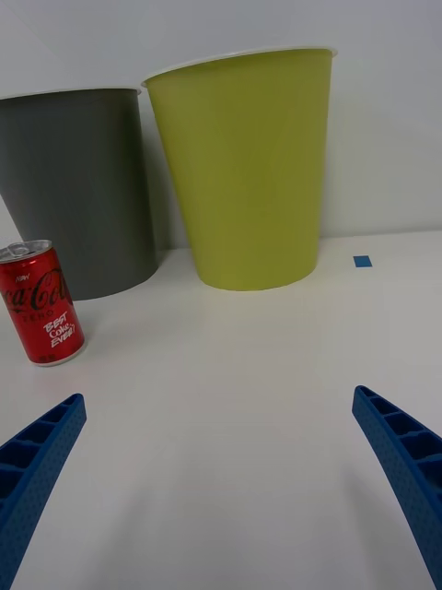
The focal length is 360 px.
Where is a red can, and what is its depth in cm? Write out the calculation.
Position in the image: (34, 288)
Opposite edges: (18, 242), (58, 364)
Span in pixels = sqrt((58 - 18)^2 + (364 - 242)^2) = 128 px
Physical span: about 11.3 cm
Distance = focal length * physical span / span in pixels = 360 * 11.3 / 128 = 31.8 cm
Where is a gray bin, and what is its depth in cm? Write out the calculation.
Position in the image: (80, 172)
Opposite edges: (62, 91), (86, 298)
Span in pixels = sqrt((86 - 62)^2 + (298 - 91)^2) = 208 px
Physical span: about 22.8 cm
Distance = focal length * physical span / span in pixels = 360 * 22.8 / 208 = 39.5 cm
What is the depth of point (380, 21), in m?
0.42
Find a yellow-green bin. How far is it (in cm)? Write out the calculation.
Position in the image: (246, 159)
Opposite edges: (236, 55), (273, 287)
Span in pixels = sqrt((273 - 236)^2 + (287 - 55)^2) = 235 px
Physical span: about 22.7 cm
Distance = focal length * physical span / span in pixels = 360 * 22.7 / 235 = 34.8 cm
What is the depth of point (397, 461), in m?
0.11
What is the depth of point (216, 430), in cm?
23.5
